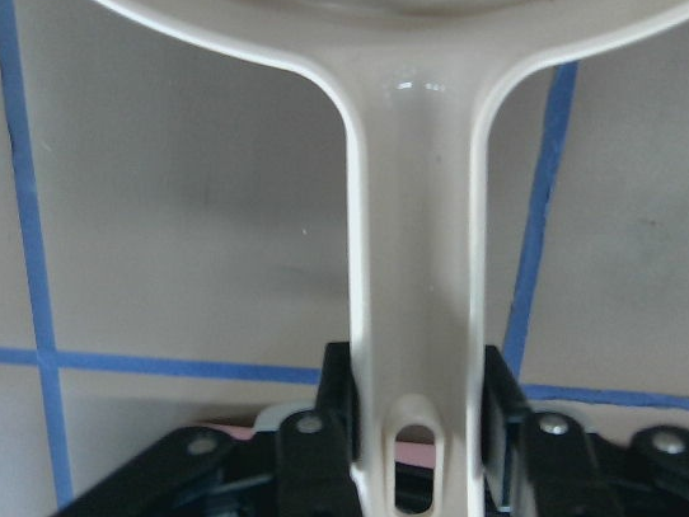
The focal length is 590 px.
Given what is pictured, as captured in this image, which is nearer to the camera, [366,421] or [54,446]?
[366,421]

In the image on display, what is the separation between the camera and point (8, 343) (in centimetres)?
29.2

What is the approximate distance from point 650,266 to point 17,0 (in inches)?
11.86

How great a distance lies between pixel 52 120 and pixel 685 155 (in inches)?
11.09

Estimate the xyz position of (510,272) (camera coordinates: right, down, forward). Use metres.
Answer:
(0.078, 0.007, 0.273)

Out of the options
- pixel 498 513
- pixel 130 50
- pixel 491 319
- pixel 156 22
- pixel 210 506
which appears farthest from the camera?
pixel 491 319

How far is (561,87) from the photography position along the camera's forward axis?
0.250m

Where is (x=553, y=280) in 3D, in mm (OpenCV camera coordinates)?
(98, 10, 273)

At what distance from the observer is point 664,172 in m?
0.259

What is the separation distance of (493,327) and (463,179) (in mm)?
159

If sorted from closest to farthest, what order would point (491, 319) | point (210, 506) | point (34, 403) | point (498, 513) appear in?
1. point (210, 506)
2. point (498, 513)
3. point (491, 319)
4. point (34, 403)

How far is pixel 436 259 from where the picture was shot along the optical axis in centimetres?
14.0

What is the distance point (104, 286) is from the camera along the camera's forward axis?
0.925 ft

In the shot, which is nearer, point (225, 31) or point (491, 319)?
point (225, 31)

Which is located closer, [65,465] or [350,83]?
[350,83]

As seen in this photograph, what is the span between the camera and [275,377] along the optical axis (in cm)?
29.0

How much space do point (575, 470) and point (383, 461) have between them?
59 mm

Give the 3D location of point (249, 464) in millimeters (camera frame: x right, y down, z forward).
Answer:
(-17, 37, 106)

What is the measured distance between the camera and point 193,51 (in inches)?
9.95

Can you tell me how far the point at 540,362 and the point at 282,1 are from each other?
20.6cm

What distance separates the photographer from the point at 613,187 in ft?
0.856

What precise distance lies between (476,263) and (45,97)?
8.47 inches

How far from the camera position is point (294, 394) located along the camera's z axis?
0.292 m
